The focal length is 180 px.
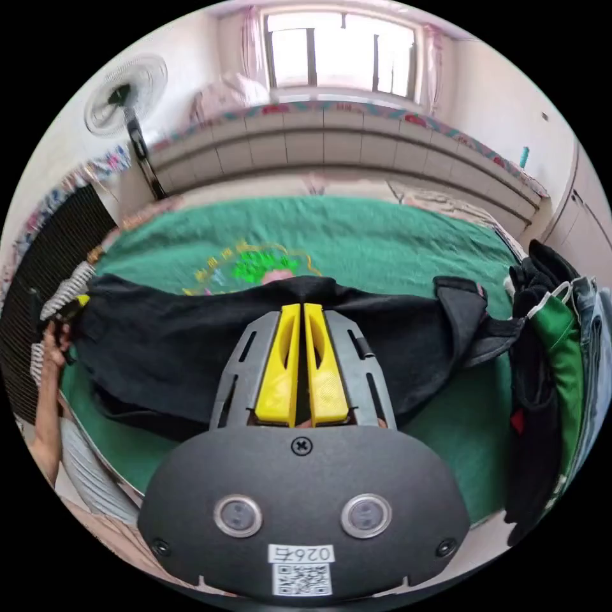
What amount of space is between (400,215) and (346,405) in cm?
68.1

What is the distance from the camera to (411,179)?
1.195m

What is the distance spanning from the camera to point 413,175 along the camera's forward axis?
1.186 m

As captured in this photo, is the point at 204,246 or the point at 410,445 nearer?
the point at 410,445

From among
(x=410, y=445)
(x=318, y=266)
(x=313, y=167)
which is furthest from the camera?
(x=313, y=167)

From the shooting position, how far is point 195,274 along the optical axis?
1.520 ft

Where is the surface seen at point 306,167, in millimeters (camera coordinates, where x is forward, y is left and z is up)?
(1236, 3, 1219)

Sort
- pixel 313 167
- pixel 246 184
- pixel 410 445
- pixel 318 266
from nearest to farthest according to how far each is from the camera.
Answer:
pixel 410 445 < pixel 318 266 < pixel 246 184 < pixel 313 167

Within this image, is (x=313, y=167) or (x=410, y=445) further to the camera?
(x=313, y=167)

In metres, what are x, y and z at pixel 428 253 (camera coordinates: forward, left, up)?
(0.457, -0.373, 0.179)

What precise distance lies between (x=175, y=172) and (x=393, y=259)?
2.067m

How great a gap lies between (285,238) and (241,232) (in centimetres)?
15.8

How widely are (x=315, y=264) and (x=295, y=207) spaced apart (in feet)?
0.940

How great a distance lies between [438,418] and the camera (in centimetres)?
24.3

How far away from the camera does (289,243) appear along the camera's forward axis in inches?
19.43

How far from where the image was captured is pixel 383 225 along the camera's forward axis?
1.670 feet

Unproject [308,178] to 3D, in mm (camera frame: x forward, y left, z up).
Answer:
(764, -8, 678)

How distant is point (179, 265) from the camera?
0.487 m

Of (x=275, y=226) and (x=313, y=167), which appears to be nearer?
(x=275, y=226)

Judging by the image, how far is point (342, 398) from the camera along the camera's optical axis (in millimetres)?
65

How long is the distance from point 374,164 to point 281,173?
2.666 ft

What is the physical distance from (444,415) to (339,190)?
2.818ft

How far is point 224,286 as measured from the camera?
43.0 centimetres
